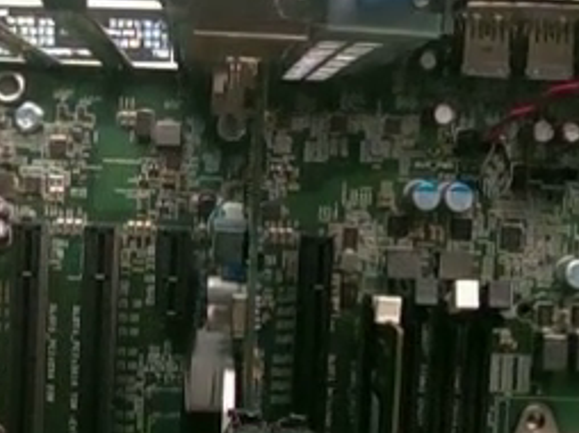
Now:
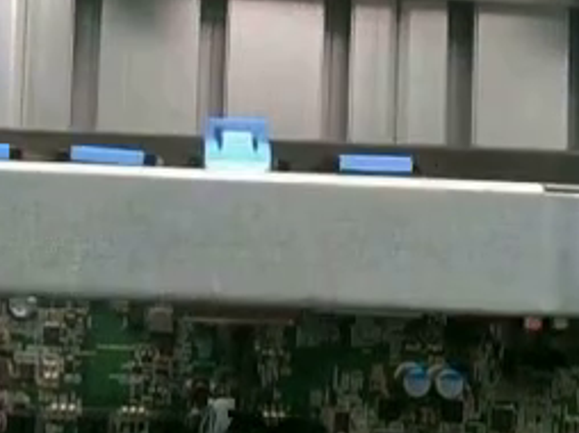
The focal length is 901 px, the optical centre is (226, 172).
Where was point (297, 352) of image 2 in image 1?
[305, 167]
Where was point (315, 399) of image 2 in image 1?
[324, 216]
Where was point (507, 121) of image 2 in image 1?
out of view
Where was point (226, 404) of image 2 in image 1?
[234, 208]
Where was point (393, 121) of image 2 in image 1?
out of view
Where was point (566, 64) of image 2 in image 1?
out of view
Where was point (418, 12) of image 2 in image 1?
out of view
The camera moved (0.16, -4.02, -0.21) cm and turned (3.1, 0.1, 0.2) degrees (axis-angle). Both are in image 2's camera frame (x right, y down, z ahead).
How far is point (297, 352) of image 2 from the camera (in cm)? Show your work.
Match in image 1: (305, 167)
Lens distortion: small
Corrected for the turn = (305, 167) rotated by (-3.1, -0.1, -0.2) degrees = (304, 216)
Disparity in y = 216 - 352 = -136 px
Pixels from centre = 216 - 172 = 44 px
Depth = (focal length * move down - pixels from centre * move ahead) / disparity = (901 * (-4.02) - 44 * (-0.21)) / (-136) = (-3622.02 - (-9.24)) / (-136) = -3612.78 / (-136) = 26.6 cm
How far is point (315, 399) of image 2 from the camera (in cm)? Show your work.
Match in image 1: (324, 216)
Lens distortion: small
Corrected for the turn = (324, 216) rotated by (-3.1, -0.1, -0.2) degrees = (323, 265)
Disparity in y = 265 - 399 = -134 px
Pixels from centre = 265 - 172 = 93 px
Depth = (focal length * move down - pixels from centre * move ahead) / disparity = (901 * (-4.02) - 93 * (-0.21)) / (-134) = (-3622.02 - (-19.53)) / (-134) = -3602.49 / (-134) = 26.9 cm
